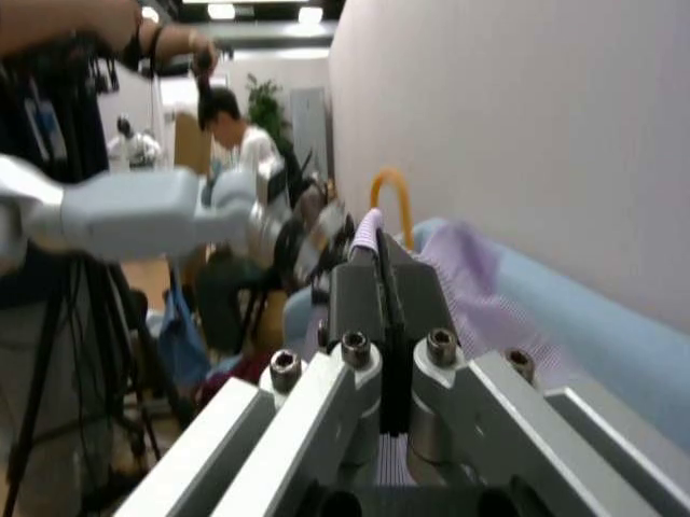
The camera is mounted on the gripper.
Prompt: Depth comparison between the surface at <183, 346> and the surface at <105, 431>: which is farther?
A: the surface at <183, 346>
B: the surface at <105, 431>
Response: A

Prompt: Depth comparison between the surface at <248, 283> and the surface at <96, 316>: which is farther?
A: the surface at <96, 316>
B: the surface at <248, 283>
Response: B

Prompt: Depth comparison between the surface at <73, 376> and the surface at <174, 316>: which is farther?
A: the surface at <174, 316>
B: the surface at <73, 376>
Response: A

Prompt: Let me know the depth of the surface at <42, 435>.
A: 48.8cm
B: 91.9cm
Response: B

Prompt: I'm wondering how far the surface at <105, 431> is from the surface at <174, 316>.
A: 27.7cm
B: 56.8cm
Response: B

Prompt: Please compute the straight-line distance between the surface at <96, 316> and the surface at <248, 283>.
A: 46.7cm
B: 24.5cm
C: 89.1cm
D: 169.7cm
Response: C

Prompt: Find the real distance, not the image one, between the surface at <183, 346> and the surface at <73, 376>.
A: 66.9cm
B: 144.1cm
Response: A

